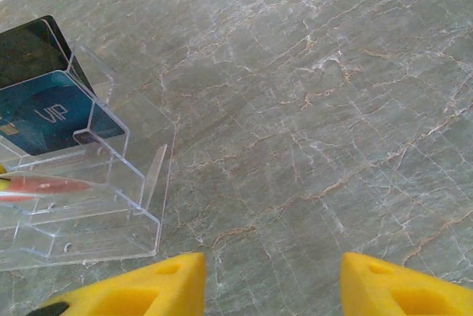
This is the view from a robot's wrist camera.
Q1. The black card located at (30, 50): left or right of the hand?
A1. Left

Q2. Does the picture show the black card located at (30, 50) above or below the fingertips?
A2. Above

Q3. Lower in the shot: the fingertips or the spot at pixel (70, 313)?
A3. The spot at pixel (70, 313)

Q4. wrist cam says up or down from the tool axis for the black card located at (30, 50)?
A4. Up

